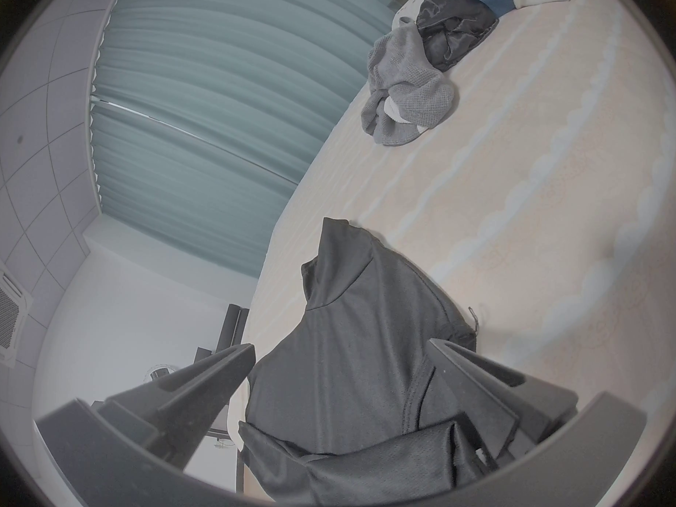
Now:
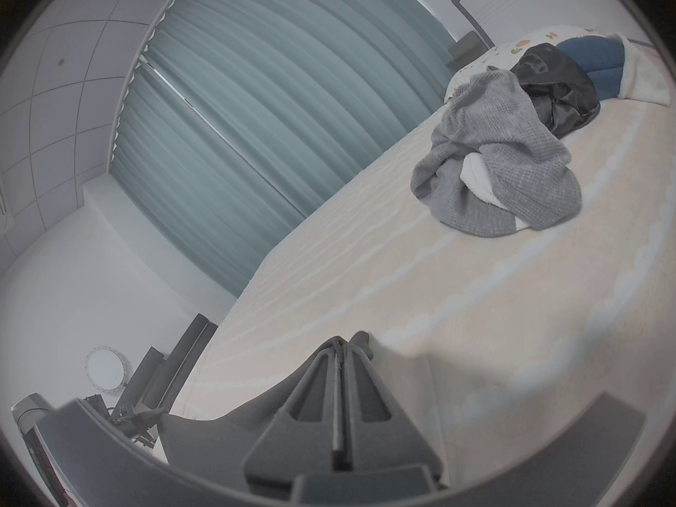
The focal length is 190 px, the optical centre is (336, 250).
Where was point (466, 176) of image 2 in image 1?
[387, 111]
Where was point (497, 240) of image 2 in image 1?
[410, 143]
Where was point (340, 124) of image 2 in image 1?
[304, 91]
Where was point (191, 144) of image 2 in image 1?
[173, 155]
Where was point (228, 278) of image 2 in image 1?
[246, 264]
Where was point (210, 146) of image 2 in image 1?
[191, 150]
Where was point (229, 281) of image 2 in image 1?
[247, 266]
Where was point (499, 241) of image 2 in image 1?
[411, 143]
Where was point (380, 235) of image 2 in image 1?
[352, 169]
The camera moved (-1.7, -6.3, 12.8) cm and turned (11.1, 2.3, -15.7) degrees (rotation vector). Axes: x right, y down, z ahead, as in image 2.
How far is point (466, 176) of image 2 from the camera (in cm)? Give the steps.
Same point in image 1: (387, 111)
Lens distortion: too large to triangulate
Estimated depth ≈ 17.2 cm
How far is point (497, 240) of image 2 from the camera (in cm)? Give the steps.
Same point in image 1: (410, 143)
Lens distortion: too large to triangulate
Estimated depth ≈ 13.8 cm
